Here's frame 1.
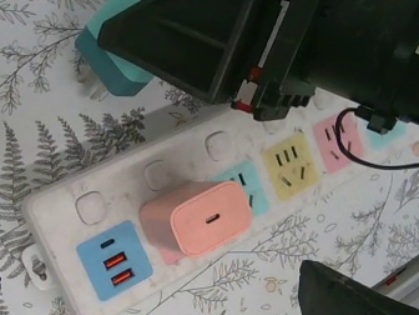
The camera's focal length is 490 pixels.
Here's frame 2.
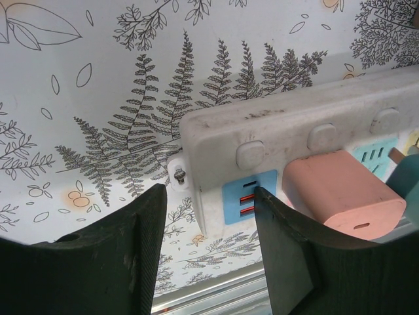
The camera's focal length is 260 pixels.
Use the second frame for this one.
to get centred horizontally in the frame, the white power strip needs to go left.
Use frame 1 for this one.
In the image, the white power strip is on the left.
